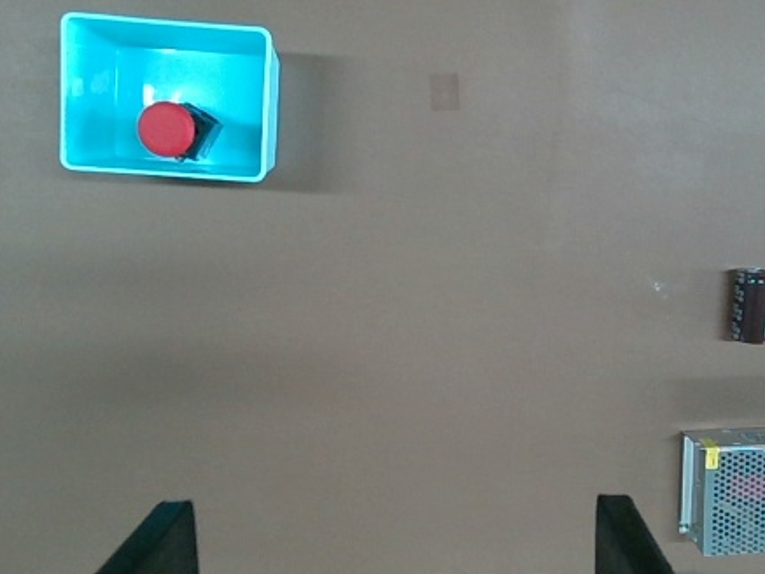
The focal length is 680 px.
Query: In gripper-forward terms, how far away is the red button from the tips, in mm?
Result: 321
Query: Please tell me if, in the camera image, the end effector must shift up or down to be aimed at the red button.
Result: up
Query: Left or right of the gripper: the red button?
Result: left
